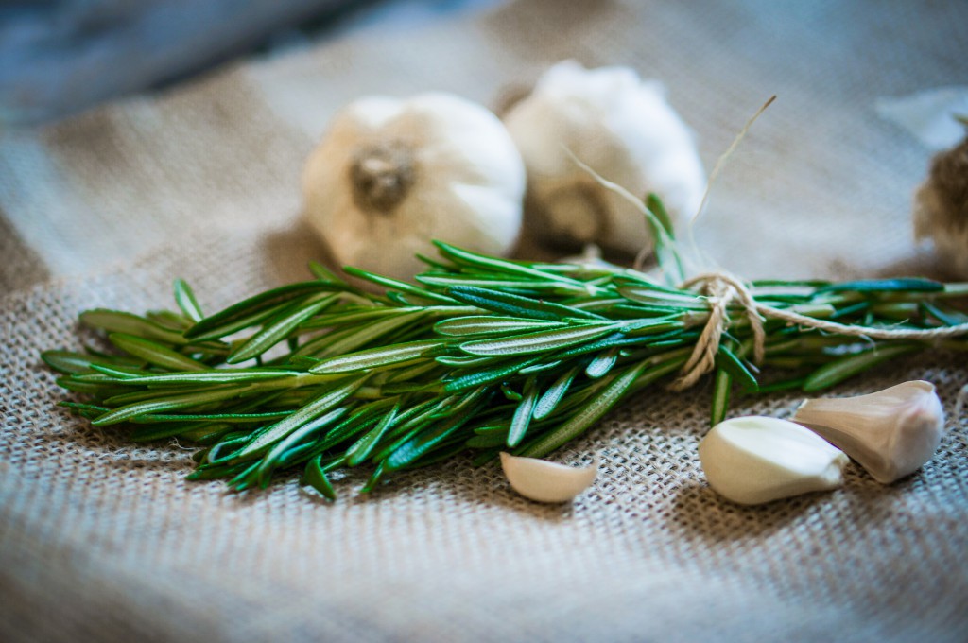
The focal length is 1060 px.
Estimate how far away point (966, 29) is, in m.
0.305
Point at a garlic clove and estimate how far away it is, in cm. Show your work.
Position in the image: (769, 460)
Edges: (699, 454), (844, 464)
Apparent span = √((844 - 699)² + (464 - 454)²) = 145 px
Physical span ≈ 2.6 cm
Distance = focal length × physical span / apparent span = 1060 × 2.6 / 145 = 19.0 cm
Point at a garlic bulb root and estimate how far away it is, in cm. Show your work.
Position in the image: (413, 182)
Edges: (303, 193), (524, 169)
Apparent span = √((524 - 303)² + (193 - 169)²) = 222 px
Physical span ≈ 5.1 cm
Distance = focal length × physical span / apparent span = 1060 × 5.1 / 222 = 24.4 cm
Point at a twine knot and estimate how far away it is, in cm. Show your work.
Position in the image: (718, 323)
Edges: (684, 390), (735, 277)
Apparent span = √((735 - 684)² + (390 - 277)²) = 124 px
Physical span ≈ 2.5 cm
Distance = focal length × physical span / apparent span = 1060 × 2.5 / 124 = 21.4 cm
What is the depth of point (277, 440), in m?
0.188
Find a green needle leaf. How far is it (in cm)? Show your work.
Position in the image: (169, 403)
Edges: (92, 423), (249, 388)
Apparent span = √((249 - 92)² + (423 - 388)²) = 161 px
Physical span ≈ 3.0 cm
Distance = focal length × physical span / apparent span = 1060 × 3.0 / 161 = 19.8 cm
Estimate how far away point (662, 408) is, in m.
0.218
